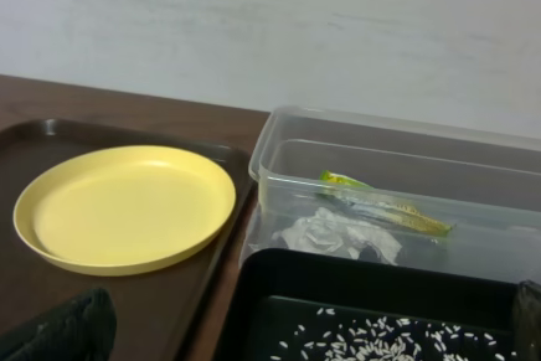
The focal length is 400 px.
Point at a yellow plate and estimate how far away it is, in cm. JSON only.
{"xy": [124, 210], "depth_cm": 37.6}
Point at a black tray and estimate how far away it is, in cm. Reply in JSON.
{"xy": [295, 282], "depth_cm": 30.5}
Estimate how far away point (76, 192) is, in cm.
38.6
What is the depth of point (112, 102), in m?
0.585
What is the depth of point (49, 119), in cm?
48.0
